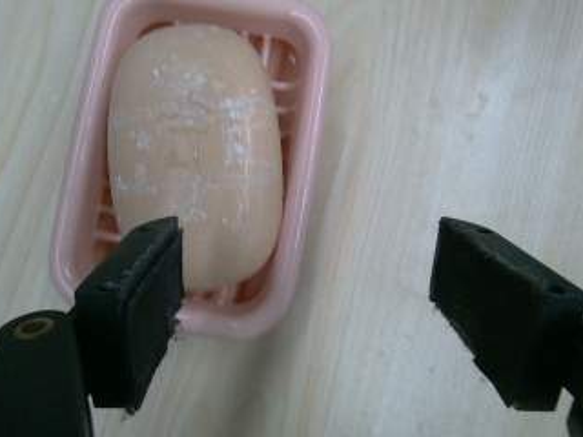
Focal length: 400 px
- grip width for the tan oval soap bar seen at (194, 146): 5.5 cm
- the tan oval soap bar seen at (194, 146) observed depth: 12.4 cm
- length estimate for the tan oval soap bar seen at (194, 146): 8.8 cm
